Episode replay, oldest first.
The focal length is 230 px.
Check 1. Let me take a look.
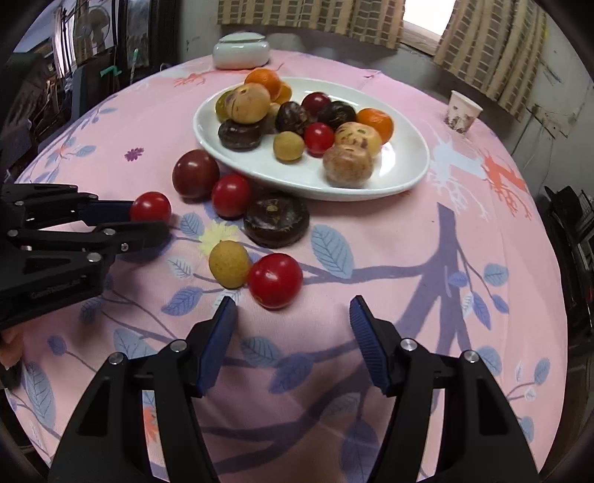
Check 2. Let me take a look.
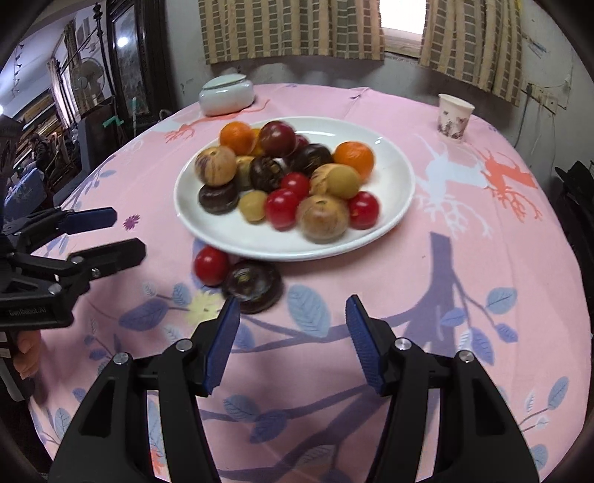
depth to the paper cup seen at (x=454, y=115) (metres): 0.282
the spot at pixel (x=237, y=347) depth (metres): 0.143
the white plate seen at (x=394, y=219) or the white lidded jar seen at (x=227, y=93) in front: white plate
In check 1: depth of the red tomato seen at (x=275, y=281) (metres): 0.119
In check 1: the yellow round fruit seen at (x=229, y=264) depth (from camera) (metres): 0.125
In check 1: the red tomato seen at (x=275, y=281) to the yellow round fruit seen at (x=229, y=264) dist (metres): 0.028
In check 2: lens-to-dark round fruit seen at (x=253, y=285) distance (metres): 0.152
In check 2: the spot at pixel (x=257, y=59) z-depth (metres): 0.895
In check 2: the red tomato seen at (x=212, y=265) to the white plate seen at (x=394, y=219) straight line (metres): 0.141
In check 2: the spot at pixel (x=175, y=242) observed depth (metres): 0.209
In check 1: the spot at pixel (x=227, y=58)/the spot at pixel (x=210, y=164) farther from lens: spot at pixel (x=227, y=58)
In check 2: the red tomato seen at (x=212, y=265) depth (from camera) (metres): 0.160
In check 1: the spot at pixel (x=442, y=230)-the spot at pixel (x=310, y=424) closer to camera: spot at pixel (x=310, y=424)
